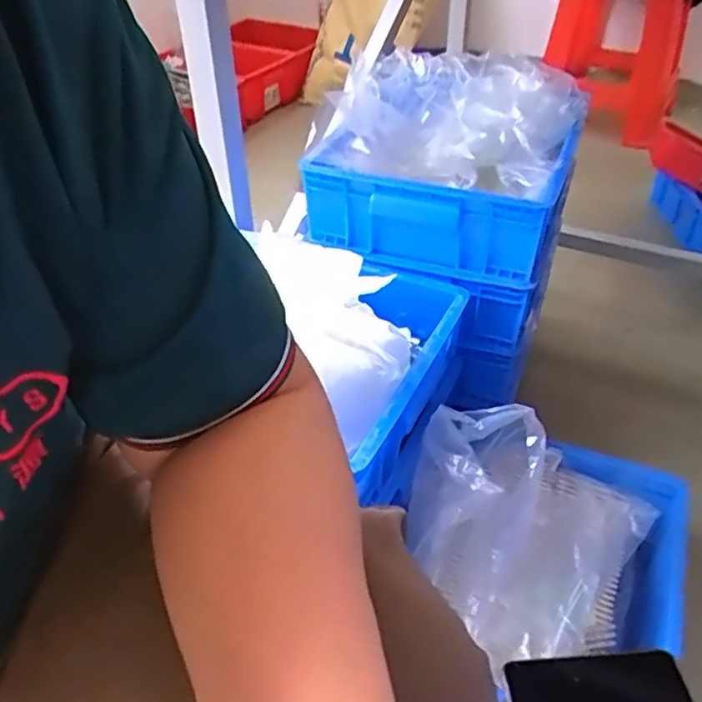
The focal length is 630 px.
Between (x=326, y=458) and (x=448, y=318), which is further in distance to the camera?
(x=448, y=318)

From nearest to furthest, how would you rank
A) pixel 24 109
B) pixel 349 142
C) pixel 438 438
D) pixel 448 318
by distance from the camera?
pixel 24 109, pixel 438 438, pixel 448 318, pixel 349 142

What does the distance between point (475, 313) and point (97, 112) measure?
617 mm

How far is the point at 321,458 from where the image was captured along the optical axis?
286 millimetres

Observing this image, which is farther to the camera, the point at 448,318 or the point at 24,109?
the point at 448,318

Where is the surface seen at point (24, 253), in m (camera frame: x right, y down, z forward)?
(-0.103, -0.031, 0.199)

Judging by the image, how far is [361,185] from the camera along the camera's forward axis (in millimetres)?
727

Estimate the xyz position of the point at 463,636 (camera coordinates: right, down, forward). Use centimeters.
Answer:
(5.1, 13.0, 28.7)

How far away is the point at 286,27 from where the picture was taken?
1913 mm

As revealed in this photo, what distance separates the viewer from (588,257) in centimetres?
113.5

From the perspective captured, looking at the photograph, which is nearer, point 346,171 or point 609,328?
point 346,171

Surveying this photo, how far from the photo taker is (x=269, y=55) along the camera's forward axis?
188.4cm

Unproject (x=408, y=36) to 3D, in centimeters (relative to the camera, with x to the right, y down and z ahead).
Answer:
(15.4, -84.7, 169.3)

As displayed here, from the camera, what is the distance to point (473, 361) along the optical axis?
810 mm

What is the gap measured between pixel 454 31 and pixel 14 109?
120.3 cm

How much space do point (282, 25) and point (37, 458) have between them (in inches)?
77.85

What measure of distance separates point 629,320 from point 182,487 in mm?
1011

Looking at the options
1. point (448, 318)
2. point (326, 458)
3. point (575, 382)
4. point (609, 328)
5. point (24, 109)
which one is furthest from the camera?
point (575, 382)

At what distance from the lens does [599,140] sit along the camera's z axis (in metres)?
1.669

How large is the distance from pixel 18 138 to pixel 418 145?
67.4cm

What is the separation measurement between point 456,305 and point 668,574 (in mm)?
426

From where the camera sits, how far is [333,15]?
165.7cm

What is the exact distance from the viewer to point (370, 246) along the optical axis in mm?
758
